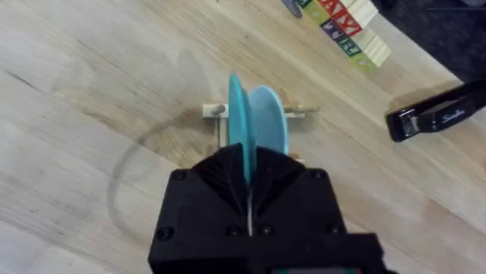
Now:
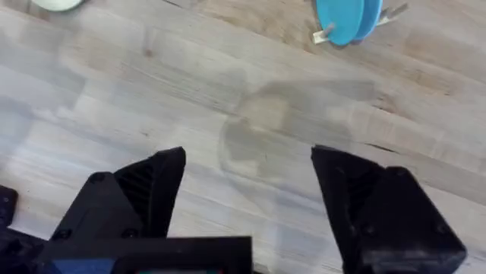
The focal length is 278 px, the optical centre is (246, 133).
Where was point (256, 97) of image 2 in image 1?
[124, 232]
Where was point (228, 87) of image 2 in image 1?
[84, 214]
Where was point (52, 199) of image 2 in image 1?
out of view
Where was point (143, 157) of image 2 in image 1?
out of view
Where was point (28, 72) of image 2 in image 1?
out of view
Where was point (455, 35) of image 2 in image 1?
[370, 192]
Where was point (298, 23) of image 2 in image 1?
[201, 146]
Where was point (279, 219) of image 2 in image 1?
out of view
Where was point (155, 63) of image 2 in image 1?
out of view
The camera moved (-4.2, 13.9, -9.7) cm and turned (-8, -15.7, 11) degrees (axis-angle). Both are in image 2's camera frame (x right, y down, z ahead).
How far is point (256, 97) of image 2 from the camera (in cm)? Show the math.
In image 1: (124, 232)
Lens distortion: small
Corrected for the turn = (124, 232) rotated by (8, 15.7, -11) degrees = (225, 197)
Disparity in y = 197 - 97 = 100 px
Pixels from centre = 197 - 133 = 64 px
Depth = (focal length * move down - pixels from centre * move ahead) / disparity = (278 * 13.9 - 64 * (-9.7)) / 100 = (3864.2 - (-620.8)) / 100 = 4485 / 100 = 44.9 cm
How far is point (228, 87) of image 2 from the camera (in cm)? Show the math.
In image 1: (84, 214)
Lens distortion: small
Corrected for the turn = (84, 214) rotated by (8, 15.7, -11) degrees = (189, 186)
Disparity in y = 186 - 87 = 99 px
Pixels from centre = 186 - 133 = 53 px
Depth = (focal length * move down - pixels from centre * move ahead) / disparity = (278 * 13.9 - 53 * (-9.7)) / 99 = (3864.2 - (-514.1)) / 99 = 4378.3 / 99 = 44.2 cm
